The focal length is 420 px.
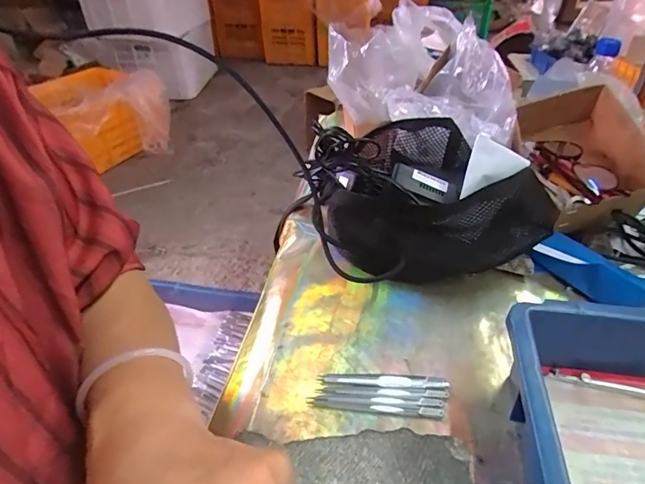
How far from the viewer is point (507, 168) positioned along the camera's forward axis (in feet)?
1.308

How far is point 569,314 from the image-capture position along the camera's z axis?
311 millimetres

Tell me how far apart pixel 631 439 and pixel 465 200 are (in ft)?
0.750

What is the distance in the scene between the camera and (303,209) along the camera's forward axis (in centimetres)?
58.4

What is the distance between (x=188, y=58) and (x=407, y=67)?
2194 millimetres

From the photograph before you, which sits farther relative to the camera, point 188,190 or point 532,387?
point 188,190

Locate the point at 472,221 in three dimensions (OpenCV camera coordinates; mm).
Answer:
(148, -21, 403)

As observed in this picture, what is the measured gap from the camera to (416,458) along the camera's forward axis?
25.0 cm

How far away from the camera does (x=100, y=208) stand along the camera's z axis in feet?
1.010

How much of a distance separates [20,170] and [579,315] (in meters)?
0.373

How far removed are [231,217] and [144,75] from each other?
905 mm

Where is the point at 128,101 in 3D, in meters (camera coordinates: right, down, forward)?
(-0.841, -0.616, 1.948)

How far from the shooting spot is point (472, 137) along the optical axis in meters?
0.486

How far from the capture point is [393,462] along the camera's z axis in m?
0.249

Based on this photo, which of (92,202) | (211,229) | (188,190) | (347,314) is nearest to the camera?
(92,202)

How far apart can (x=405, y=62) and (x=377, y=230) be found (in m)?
0.408

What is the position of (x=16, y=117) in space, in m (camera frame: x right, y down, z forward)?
(-0.154, -0.063, 0.231)

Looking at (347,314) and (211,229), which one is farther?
(211,229)

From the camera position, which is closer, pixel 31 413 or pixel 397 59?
pixel 31 413

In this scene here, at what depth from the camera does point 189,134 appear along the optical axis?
209.5cm

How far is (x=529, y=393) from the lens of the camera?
262mm

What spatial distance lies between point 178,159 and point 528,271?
1.807 meters

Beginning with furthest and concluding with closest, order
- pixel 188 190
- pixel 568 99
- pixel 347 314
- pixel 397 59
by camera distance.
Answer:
1. pixel 188 190
2. pixel 397 59
3. pixel 568 99
4. pixel 347 314
